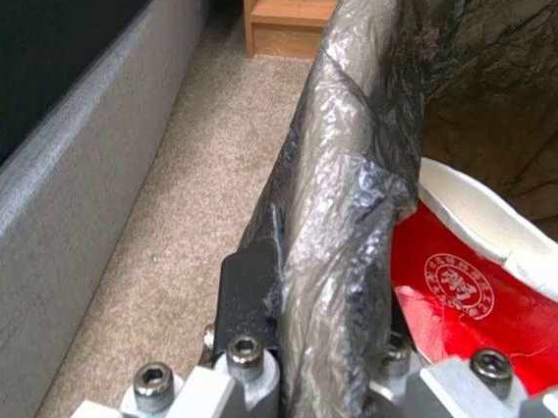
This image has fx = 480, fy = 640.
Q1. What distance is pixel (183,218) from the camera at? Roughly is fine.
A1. It's roughly 67 cm from the lens.

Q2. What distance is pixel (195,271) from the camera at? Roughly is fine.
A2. It's roughly 62 cm from the lens.

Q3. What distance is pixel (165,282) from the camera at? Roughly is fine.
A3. It's roughly 61 cm from the lens.

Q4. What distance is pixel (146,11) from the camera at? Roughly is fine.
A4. It's roughly 66 cm from the lens.

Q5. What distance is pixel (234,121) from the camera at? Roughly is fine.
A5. It's roughly 81 cm from the lens.

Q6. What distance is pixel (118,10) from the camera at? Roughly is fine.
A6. It's roughly 58 cm from the lens.

